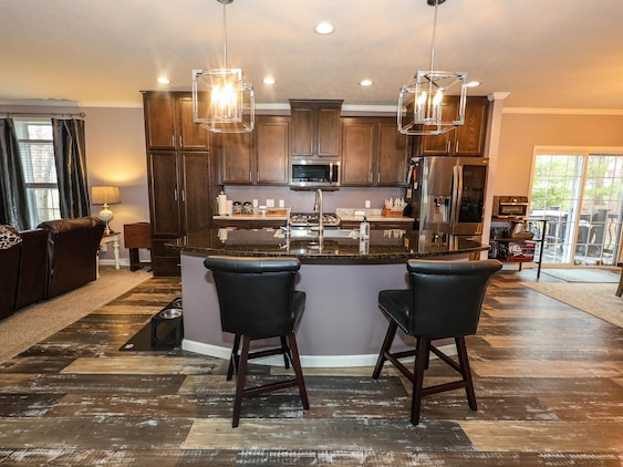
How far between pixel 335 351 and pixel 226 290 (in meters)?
1.10

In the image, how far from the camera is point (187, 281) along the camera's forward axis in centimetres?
239

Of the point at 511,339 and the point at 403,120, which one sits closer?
the point at 511,339

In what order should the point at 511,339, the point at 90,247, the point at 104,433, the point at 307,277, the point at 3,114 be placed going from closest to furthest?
the point at 104,433
the point at 307,277
the point at 511,339
the point at 90,247
the point at 3,114

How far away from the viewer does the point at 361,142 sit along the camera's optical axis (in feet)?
16.1

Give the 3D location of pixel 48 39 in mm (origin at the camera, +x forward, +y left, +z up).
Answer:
(2739, 2360, 1738)

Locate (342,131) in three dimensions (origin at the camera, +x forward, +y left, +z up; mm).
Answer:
(4863, -470, 1573)

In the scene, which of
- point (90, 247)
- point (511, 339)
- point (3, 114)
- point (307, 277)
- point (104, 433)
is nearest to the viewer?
point (104, 433)

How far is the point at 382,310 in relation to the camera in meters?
2.03

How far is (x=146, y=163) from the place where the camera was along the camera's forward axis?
4625mm

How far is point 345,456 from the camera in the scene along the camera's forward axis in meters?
1.57

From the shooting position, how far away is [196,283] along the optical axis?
92.9 inches

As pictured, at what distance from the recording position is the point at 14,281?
9.68ft

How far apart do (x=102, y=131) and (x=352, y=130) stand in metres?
3.96

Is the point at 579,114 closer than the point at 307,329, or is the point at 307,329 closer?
the point at 307,329

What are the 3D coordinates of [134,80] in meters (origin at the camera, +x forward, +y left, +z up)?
(3.84, 2.21, 1.91)

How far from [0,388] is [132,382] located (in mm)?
805

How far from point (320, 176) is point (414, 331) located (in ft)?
11.2

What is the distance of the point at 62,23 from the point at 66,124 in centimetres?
287

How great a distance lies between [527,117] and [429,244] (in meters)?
4.28

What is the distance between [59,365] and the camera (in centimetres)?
225

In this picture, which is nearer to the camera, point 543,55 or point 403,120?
point 543,55

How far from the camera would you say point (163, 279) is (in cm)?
446
